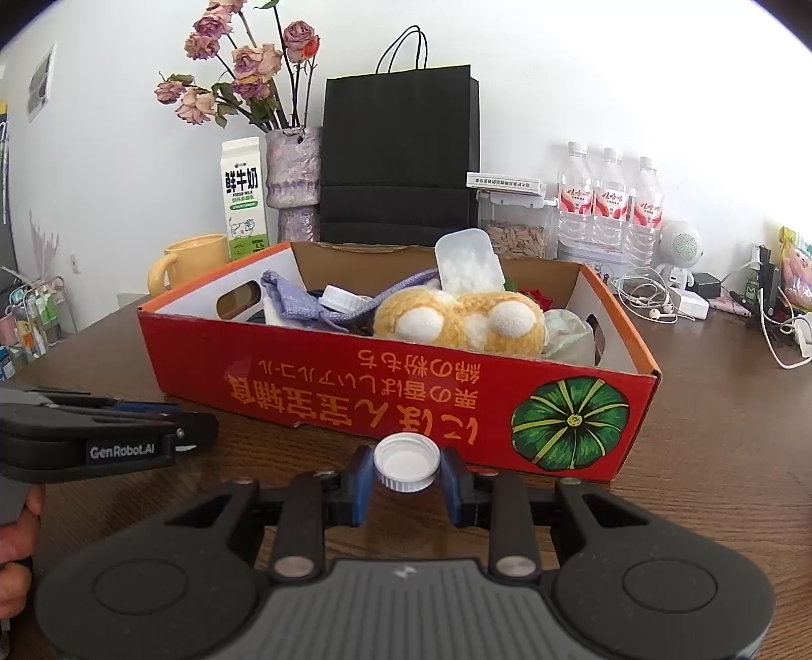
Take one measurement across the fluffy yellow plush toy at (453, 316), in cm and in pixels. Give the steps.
Real size: about 9.5 cm
Edge pixels: (379, 307), (544, 328)
Size in the image = sqrt((544 - 379)^2 + (328 - 307)^2) = 166 px
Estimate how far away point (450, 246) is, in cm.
27.1
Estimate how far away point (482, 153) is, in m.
0.572
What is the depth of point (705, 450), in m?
0.201
